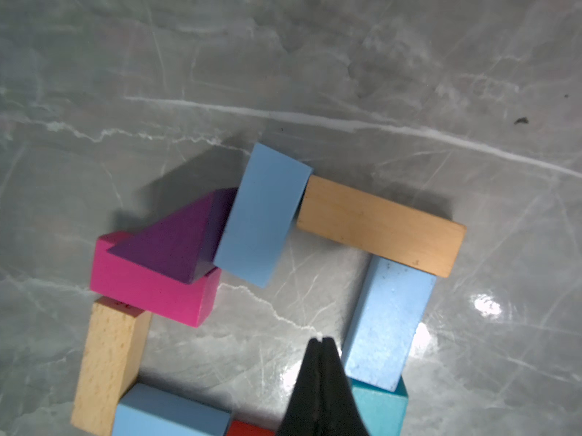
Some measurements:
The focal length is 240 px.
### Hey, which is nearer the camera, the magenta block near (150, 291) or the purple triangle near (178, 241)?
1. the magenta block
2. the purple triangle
2.

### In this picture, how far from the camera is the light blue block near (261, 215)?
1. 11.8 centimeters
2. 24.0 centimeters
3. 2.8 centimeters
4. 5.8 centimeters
1.

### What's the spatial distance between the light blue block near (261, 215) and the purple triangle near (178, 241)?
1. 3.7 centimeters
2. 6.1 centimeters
1.

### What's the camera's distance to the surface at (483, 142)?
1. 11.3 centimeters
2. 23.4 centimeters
1.

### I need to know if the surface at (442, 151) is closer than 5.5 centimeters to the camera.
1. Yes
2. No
2.

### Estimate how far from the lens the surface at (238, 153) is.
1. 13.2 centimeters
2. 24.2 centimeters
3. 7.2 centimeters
1.

